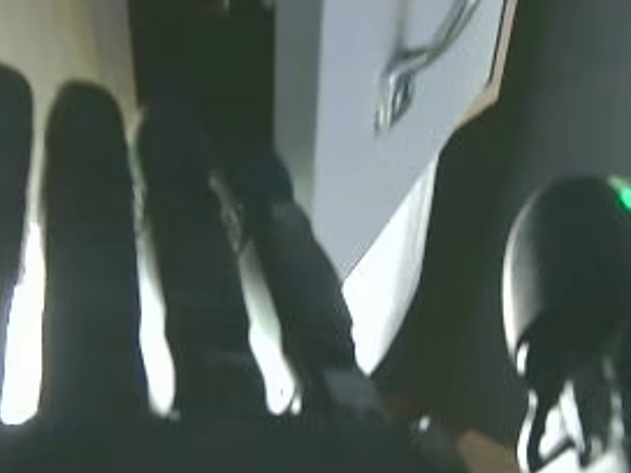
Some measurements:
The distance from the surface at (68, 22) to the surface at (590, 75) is 83 cm.
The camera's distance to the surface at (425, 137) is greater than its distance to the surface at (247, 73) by 11 cm.
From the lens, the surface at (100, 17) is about 22 cm away.
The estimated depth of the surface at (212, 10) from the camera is 21 cm.
